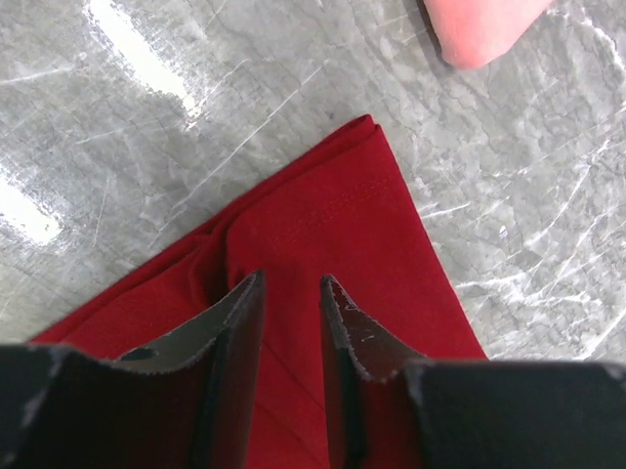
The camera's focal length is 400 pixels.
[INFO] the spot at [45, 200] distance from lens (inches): 5.6
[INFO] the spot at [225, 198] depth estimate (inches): 6.6
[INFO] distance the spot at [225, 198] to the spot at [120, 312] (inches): 2.4
